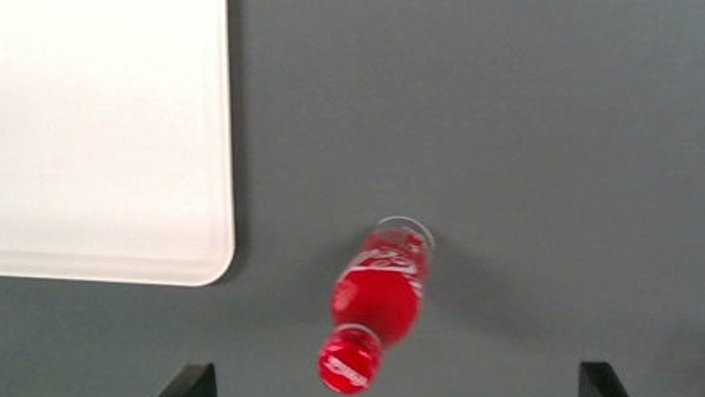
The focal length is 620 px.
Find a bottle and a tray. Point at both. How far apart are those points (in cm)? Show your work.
Bottle: at (378, 290), depth ≈ 34.5 cm
Tray: at (74, 126), depth ≈ 46.8 cm
Offset in the image plane ≈ 26.4 cm
Depth offset = 46.8 - 34.5 = 12.3 cm
Straight-line distance = sqrt(offset in the image plane^2 + depth offset^2) = sqrt(26.4^2 + 12.3^2) = 29.1 cm
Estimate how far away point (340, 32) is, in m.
0.44
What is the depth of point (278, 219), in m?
0.47
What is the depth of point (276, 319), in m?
0.48
